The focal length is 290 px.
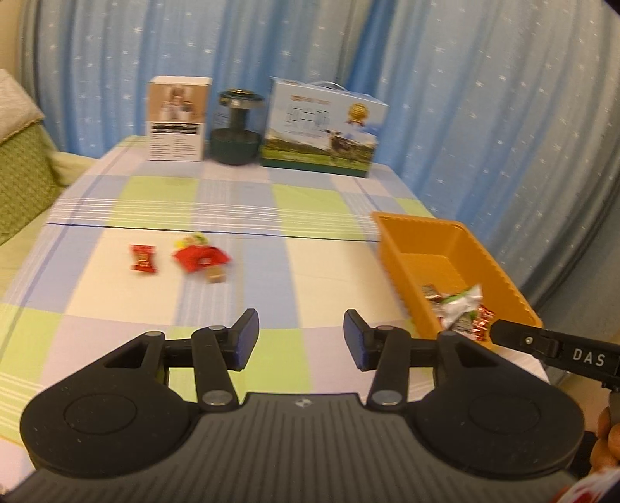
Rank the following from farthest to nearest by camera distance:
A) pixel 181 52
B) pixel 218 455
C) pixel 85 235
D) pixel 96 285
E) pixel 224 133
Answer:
1. pixel 181 52
2. pixel 224 133
3. pixel 85 235
4. pixel 96 285
5. pixel 218 455

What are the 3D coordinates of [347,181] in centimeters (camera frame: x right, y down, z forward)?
(10.9, -15.4, 68.6)

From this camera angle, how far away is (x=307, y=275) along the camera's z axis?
0.407m

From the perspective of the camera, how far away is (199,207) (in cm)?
47.6

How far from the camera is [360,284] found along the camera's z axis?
1.358ft

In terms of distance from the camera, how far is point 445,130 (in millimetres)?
810

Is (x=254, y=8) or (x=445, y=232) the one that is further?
(x=254, y=8)

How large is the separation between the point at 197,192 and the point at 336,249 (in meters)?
0.275

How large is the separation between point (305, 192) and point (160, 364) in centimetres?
54.5

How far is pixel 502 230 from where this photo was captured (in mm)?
1002

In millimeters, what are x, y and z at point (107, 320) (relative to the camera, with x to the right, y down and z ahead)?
(-224, 86, 270)

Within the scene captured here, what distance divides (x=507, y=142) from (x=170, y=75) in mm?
1211

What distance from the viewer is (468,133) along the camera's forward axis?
78.9 centimetres

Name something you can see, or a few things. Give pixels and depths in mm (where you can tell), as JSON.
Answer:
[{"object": "dark green jar", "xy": [236, 127], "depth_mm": 613}, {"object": "milk carton case", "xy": [322, 127], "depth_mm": 629}, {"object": "red packet", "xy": [200, 257], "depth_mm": 360}, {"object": "white box", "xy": [178, 118], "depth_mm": 545}, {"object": "tray", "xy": [419, 220], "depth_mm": 474}, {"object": "green sofa", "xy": [19, 178]}]

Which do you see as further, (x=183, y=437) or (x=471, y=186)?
(x=471, y=186)

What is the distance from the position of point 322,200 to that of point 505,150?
30.94 inches

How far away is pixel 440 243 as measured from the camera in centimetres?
50.5

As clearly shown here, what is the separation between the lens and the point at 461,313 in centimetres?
35.1
